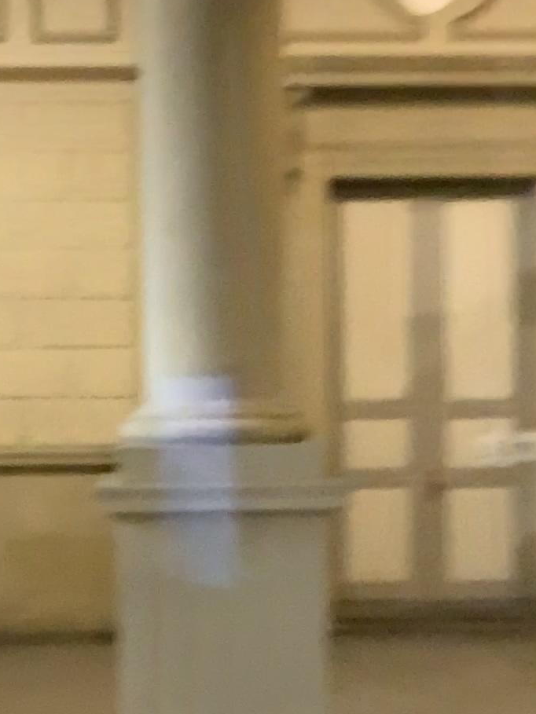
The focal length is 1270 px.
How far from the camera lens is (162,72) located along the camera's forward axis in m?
4.57

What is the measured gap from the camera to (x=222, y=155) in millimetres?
4560

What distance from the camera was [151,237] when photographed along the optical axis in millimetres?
4559

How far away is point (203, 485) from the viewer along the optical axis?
4369mm

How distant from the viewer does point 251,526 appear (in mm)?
4374

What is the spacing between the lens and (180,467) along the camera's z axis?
4.36m

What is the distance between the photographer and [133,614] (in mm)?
4351

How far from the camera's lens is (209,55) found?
459 cm

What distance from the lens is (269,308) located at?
4592mm
